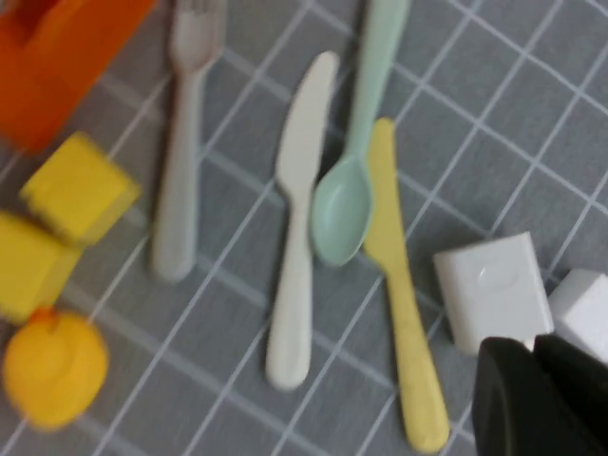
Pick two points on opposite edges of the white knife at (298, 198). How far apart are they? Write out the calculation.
Physical size ≈ 17.9 cm
Edge pixels: (281, 388), (311, 64)
Size in pixels = √((311 − 281)² + (388 − 64)²) = 325 px
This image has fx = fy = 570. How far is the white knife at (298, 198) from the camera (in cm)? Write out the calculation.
Depth = focal length × physical size ÷ size in pixels = 570 × 17.9 ÷ 325 = 31.4 cm
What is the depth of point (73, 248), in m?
0.298
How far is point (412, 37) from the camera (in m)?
0.335
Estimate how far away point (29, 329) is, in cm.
27.9
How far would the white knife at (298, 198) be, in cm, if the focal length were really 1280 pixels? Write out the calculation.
Depth = focal length × physical size ÷ size in pixels = 1280 × 17.9 ÷ 325 = 70.5 cm
